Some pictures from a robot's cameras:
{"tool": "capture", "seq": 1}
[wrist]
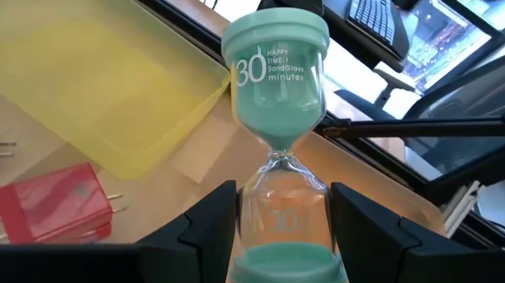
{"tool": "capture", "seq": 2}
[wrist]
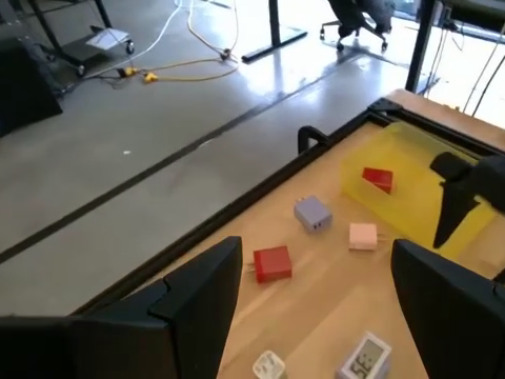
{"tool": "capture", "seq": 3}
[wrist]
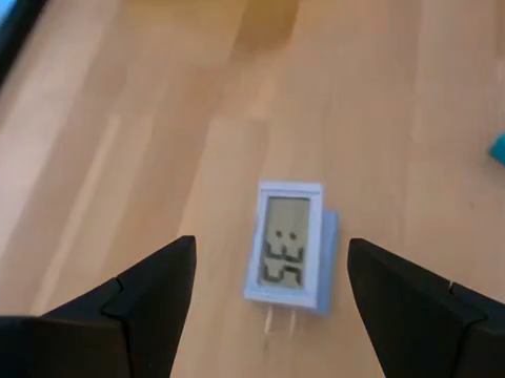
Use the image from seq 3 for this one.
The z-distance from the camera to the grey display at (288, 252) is 17.0 centimetres.
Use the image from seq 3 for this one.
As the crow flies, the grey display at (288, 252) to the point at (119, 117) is 19.5 centimetres.
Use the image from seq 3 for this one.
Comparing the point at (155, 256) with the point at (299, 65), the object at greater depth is the point at (299, 65).
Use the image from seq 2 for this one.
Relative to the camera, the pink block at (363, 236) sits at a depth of 53.8 centimetres.
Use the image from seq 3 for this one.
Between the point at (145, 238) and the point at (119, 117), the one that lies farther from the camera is the point at (119, 117).
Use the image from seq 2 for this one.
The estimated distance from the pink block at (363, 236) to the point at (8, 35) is 275.7 centimetres.
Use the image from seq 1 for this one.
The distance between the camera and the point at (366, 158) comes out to 47.4 centimetres.
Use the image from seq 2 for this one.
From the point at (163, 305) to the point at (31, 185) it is 237.4 centimetres.
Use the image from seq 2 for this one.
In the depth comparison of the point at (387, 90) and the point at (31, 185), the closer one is the point at (31, 185).
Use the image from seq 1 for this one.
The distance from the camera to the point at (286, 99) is 9.3 centimetres.
